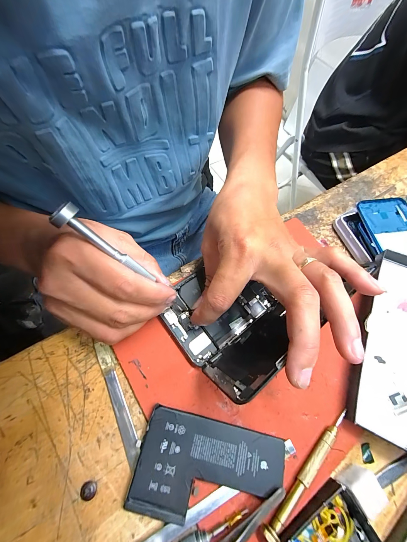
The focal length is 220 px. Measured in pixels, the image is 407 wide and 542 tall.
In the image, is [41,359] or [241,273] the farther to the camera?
[41,359]

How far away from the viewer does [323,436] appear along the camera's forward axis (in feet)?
0.59

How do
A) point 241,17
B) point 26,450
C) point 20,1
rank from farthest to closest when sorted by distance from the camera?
point 241,17, point 26,450, point 20,1

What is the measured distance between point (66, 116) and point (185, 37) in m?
0.12

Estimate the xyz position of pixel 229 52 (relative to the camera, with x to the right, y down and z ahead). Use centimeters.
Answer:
(2.6, -22.3, 22.1)

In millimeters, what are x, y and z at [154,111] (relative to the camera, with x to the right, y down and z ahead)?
(-52, -170, 232)

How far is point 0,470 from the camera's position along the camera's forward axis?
6.02 inches

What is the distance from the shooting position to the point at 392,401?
0.20m

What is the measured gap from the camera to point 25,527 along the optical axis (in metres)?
0.14

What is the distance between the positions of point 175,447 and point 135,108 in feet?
0.98

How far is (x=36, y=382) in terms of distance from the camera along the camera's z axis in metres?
0.18

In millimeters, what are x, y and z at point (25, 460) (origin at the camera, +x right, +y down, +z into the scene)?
(-128, 137, 156)

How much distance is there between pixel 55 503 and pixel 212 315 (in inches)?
6.59

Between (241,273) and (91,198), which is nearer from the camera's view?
(241,273)

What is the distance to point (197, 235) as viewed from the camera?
46.1cm

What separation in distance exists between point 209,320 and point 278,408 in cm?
9.9

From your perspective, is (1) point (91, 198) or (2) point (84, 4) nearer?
(2) point (84, 4)

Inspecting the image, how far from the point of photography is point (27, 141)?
18.2cm

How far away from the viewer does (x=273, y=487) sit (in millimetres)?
158

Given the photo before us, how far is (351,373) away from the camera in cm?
19.9

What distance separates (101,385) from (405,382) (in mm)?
271

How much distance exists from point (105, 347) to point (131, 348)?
23 millimetres

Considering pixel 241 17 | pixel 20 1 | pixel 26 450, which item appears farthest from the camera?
pixel 241 17
